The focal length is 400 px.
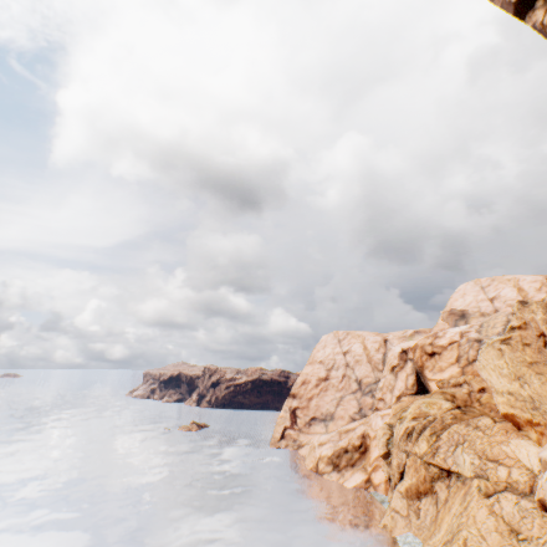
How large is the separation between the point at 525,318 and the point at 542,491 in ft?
58.7

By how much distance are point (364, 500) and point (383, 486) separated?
503 centimetres

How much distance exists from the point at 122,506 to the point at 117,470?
61.5 ft

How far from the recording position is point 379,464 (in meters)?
72.7

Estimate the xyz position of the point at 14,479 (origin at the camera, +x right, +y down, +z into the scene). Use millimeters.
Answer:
(-44351, 34280, 69889)

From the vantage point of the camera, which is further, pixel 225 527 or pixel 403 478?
pixel 403 478

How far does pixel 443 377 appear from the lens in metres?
74.9

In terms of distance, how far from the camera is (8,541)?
48274 mm

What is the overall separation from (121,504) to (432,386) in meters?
54.5

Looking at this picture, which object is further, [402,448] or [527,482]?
[402,448]

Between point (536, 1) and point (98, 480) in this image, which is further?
point (98, 480)

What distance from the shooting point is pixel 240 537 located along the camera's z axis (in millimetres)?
51895

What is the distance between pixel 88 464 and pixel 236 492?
108 ft

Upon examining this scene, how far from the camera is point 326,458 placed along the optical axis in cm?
7933

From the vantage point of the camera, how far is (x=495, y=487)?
49.1 meters

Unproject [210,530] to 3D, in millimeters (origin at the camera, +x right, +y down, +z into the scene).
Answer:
(-8155, 31511, 53579)

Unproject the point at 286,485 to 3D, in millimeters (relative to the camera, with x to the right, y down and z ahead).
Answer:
(1804, 34918, 71962)

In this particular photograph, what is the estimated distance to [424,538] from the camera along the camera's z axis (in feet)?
169

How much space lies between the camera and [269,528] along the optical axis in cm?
5466

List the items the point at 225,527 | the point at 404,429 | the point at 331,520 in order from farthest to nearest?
the point at 404,429 > the point at 331,520 > the point at 225,527

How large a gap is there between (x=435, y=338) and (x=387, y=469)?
26635 millimetres

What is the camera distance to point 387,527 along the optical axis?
55.6m

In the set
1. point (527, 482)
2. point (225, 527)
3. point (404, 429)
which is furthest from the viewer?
point (404, 429)
